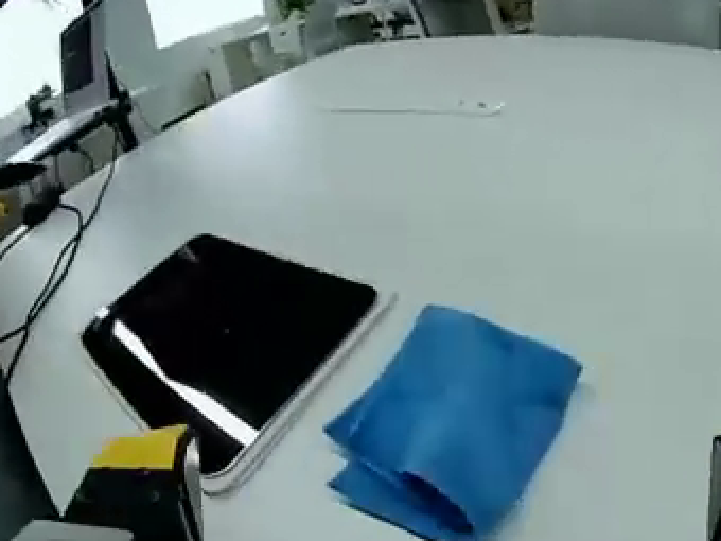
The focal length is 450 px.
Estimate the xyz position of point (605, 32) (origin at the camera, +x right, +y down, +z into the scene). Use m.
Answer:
(0.578, -0.579, 0.853)

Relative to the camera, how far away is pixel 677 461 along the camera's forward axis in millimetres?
139

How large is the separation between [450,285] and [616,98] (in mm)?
405

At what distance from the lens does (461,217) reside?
328 mm

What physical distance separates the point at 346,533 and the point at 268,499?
1.65 inches

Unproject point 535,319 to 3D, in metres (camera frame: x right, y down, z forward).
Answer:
(0.094, 0.027, 0.228)

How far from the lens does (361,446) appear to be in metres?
0.180

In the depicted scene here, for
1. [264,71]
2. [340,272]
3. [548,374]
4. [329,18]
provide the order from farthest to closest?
[264,71]
[329,18]
[340,272]
[548,374]

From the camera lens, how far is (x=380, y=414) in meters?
0.189

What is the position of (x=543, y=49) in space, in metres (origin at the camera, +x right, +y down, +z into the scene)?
(0.362, -0.451, 0.774)

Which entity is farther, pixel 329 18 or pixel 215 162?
pixel 329 18

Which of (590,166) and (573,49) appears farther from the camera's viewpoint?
(573,49)

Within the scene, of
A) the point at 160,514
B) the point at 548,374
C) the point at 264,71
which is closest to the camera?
the point at 160,514

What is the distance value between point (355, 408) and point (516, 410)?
0.073m

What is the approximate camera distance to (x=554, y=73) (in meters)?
0.611

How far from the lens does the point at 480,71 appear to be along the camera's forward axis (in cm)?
69.4

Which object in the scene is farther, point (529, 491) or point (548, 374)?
point (548, 374)

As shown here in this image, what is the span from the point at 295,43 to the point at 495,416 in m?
3.969

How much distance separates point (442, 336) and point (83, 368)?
279mm

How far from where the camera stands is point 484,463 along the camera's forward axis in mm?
148

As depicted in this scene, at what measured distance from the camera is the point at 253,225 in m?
0.404

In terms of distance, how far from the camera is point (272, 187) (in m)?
0.468
